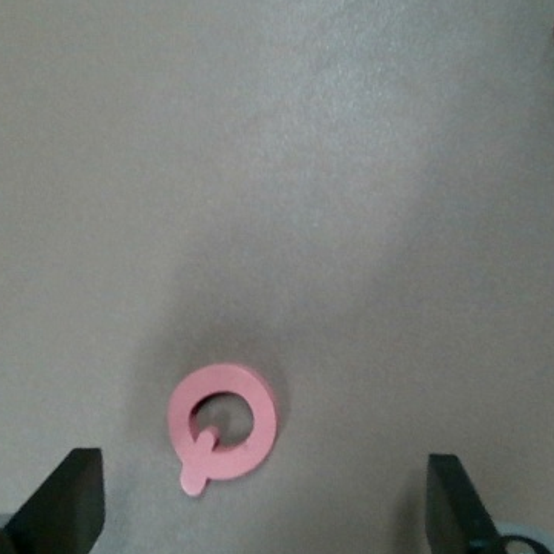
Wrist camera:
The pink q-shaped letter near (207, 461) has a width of 0.031 metres.
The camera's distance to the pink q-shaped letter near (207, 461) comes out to 0.172 metres.
